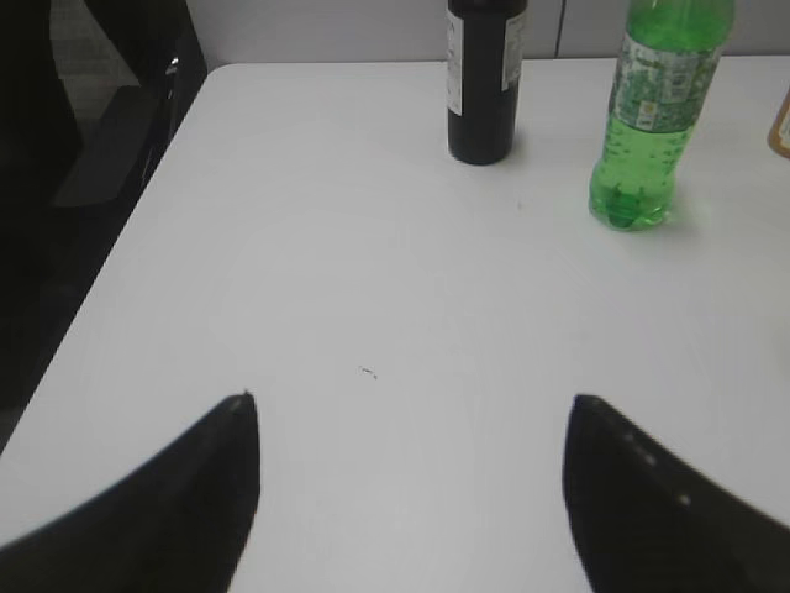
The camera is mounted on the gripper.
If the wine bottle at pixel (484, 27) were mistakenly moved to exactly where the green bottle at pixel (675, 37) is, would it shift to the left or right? right
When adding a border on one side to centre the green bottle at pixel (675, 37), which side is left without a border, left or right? left
